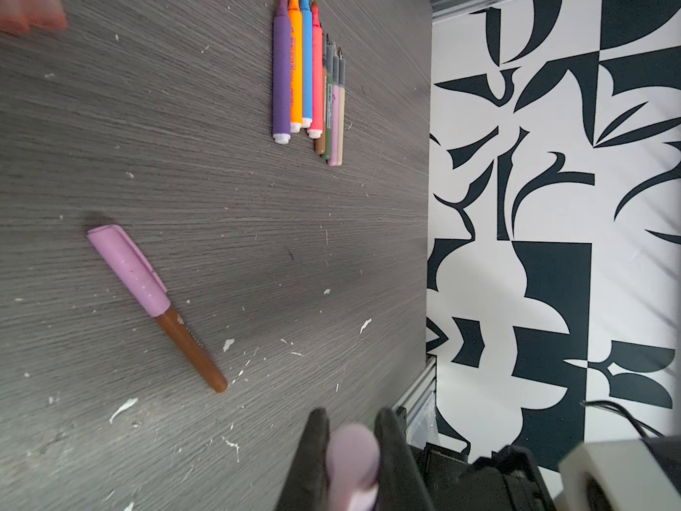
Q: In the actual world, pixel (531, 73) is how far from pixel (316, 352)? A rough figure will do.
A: 26 inches.
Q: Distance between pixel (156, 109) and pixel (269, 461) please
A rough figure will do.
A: 11 inches.
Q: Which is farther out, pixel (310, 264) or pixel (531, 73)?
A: Pixel (531, 73).
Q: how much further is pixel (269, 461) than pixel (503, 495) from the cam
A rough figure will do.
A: 6 inches.
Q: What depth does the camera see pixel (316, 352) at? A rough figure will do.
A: 14 inches.
